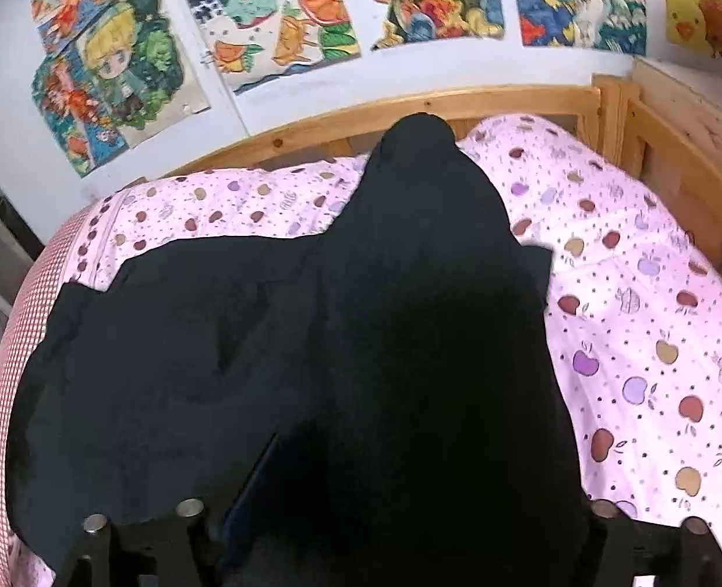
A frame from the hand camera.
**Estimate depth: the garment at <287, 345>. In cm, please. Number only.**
17.3

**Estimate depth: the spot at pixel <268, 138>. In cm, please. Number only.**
61.9

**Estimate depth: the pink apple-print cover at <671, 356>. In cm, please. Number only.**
16.5

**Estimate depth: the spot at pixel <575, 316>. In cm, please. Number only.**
22.0

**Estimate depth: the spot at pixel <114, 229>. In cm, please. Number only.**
42.4

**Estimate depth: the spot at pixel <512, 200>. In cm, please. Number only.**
30.7

